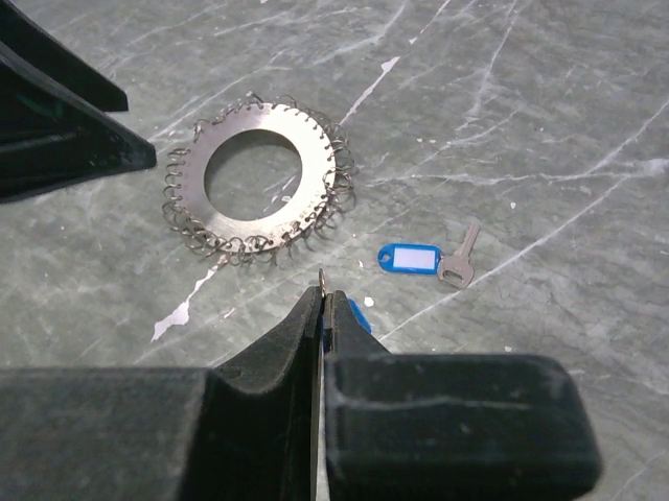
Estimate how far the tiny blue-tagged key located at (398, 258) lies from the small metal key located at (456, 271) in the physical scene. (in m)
It comes to 0.042 meters.
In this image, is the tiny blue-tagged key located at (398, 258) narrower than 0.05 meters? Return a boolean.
True
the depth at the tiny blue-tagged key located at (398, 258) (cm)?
30.4 centimeters from the camera.
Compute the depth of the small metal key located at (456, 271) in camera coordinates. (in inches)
About 11.5 inches from the camera.
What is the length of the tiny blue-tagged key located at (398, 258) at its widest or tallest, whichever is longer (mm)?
Looks like 45 millimeters.
